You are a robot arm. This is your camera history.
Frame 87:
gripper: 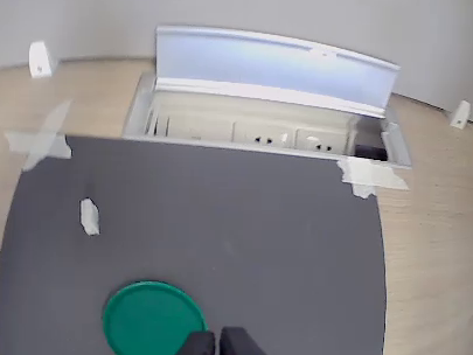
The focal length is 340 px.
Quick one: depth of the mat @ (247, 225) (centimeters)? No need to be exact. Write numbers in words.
Thirty centimetres
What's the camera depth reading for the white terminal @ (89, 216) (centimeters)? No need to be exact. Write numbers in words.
Twenty-six centimetres
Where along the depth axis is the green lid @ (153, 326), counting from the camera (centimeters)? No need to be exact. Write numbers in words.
Twenty-three centimetres
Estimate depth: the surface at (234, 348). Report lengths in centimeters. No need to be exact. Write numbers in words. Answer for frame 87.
Seven centimetres
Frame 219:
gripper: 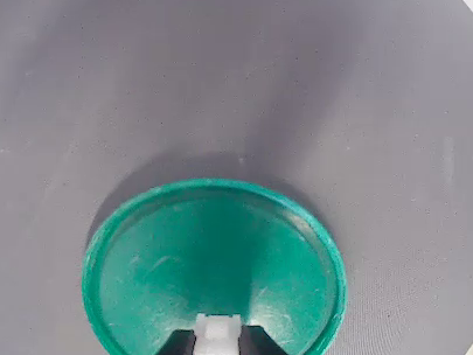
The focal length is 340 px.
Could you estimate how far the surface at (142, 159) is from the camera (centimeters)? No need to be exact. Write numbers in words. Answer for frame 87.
Thirty-two centimetres
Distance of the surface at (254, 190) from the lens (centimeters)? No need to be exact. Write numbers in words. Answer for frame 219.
Nine centimetres
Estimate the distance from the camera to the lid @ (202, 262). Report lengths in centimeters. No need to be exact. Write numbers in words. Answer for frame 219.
Nine centimetres
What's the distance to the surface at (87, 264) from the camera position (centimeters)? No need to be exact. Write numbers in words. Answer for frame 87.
Twenty-five centimetres
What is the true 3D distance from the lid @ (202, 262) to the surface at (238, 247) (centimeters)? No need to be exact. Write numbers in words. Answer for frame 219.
One centimetre
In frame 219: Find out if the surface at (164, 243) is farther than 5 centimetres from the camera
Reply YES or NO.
YES
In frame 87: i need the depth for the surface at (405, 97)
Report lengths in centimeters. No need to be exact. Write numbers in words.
Forty-five centimetres
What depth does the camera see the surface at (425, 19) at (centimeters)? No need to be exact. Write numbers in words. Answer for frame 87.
Twenty-nine centimetres
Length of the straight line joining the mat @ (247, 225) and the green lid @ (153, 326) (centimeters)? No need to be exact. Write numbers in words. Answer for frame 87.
Thirteen centimetres
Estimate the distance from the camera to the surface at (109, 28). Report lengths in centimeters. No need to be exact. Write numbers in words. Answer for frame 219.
Nine centimetres
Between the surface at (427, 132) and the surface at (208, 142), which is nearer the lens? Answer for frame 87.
The surface at (208, 142)
